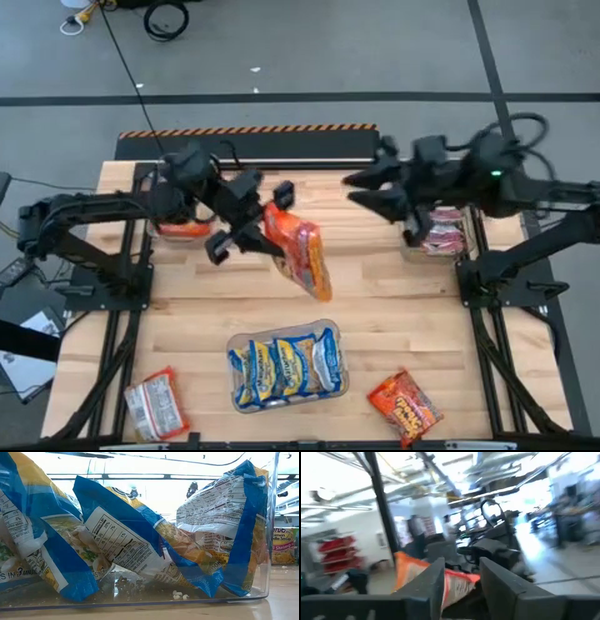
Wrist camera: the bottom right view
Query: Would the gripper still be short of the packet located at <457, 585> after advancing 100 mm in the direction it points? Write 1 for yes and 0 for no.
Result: 0
